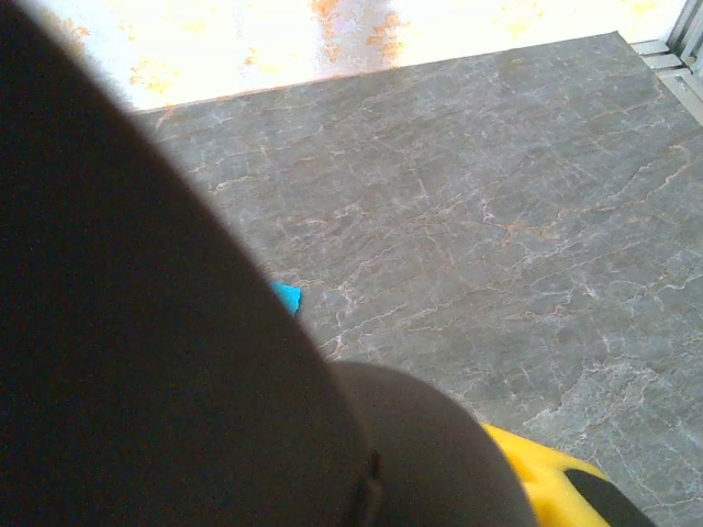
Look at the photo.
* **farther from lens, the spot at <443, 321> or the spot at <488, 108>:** spot at <488, 108>
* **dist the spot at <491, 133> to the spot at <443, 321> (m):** 0.217
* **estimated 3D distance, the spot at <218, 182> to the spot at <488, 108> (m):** 0.294
